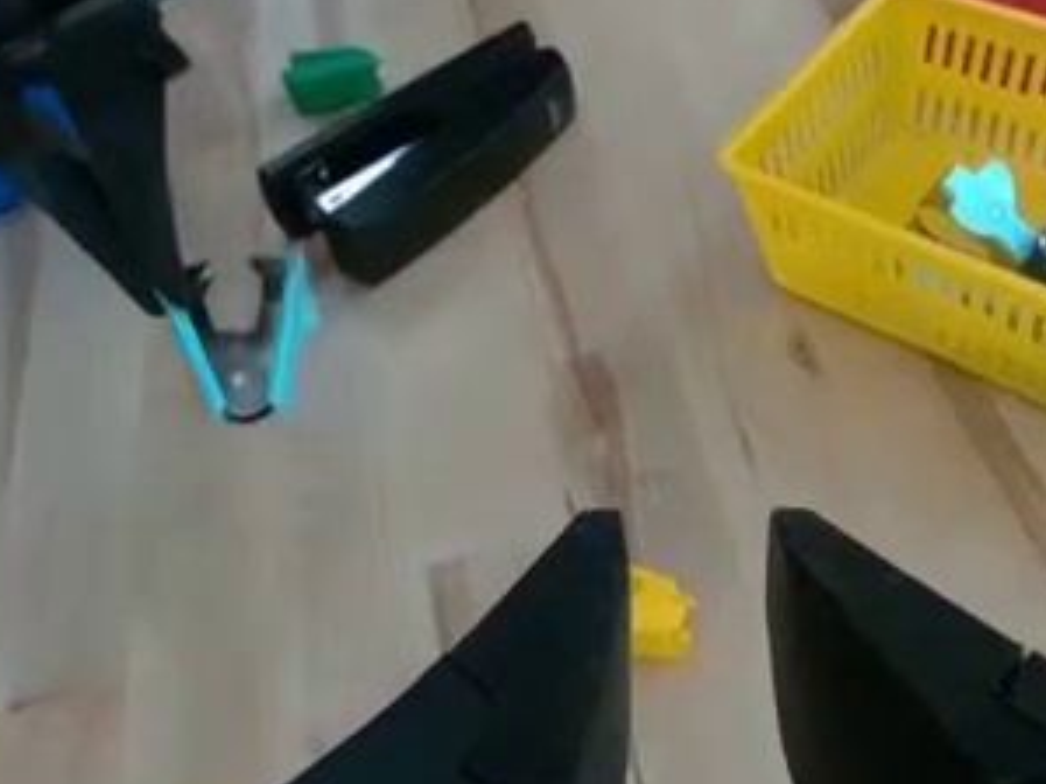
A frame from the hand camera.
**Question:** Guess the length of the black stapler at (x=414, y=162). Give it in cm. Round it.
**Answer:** ~12 centimetres

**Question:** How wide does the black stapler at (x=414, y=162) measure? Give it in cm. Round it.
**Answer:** ~5 centimetres

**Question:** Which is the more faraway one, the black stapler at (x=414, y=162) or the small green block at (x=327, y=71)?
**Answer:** the small green block

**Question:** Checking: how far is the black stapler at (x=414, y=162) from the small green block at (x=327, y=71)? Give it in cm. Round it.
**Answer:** ~9 centimetres

